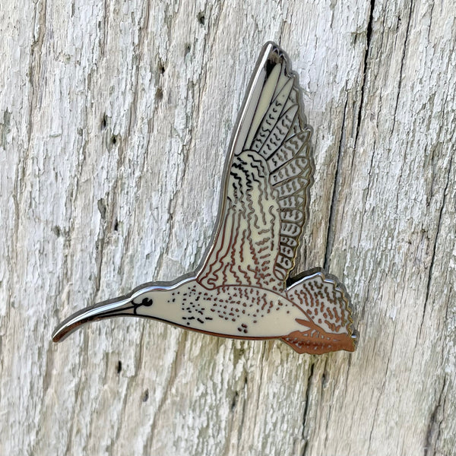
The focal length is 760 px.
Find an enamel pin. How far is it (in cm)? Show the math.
Location: (253, 239)
Edges: (228, 337), (285, 54)
Size in the image = √((285 - 228)² + (337 - 54)²) = 289 px
Physical size ≈ 3.0 cm
Distance = focal length × physical size / size in the image = 760 × 3.0 / 289 = 7.9 cm
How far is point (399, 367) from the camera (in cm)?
8.8
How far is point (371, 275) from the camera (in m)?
0.086
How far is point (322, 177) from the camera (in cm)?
8.4
